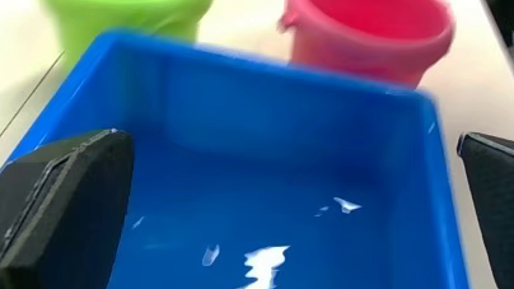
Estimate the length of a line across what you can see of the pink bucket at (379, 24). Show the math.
True size ~ 10.7 cm
Edge pixels: (287, 5), (452, 39)
Size in the image = sqrt((452 - 287)**2 + (39 - 5)**2) = 168 px
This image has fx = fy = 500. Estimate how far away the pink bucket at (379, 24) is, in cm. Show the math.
Depth = focal length * true size / size in the image = 500 * 10.7 / 168 = 31.8 cm
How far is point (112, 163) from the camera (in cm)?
8.5
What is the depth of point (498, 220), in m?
0.084
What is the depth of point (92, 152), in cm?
7.7
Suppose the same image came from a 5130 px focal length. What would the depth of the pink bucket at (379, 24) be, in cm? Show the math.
Depth = focal length * true size / size in the image = 5130 * 10.7 / 168 = 326.7 cm
